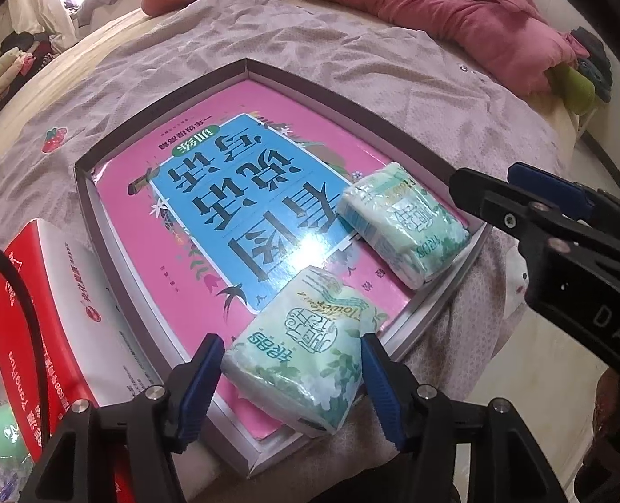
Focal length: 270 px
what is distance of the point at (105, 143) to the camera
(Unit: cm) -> Roughly 20 centimeters
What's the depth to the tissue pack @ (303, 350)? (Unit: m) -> Roughly 0.10 meters
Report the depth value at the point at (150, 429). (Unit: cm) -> Roughly 5 centimeters
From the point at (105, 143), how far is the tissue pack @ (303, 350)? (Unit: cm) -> Roughly 27 centimeters
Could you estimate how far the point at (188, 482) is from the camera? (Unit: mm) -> Roughly 69 millimeters
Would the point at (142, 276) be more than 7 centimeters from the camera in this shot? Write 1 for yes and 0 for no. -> 1
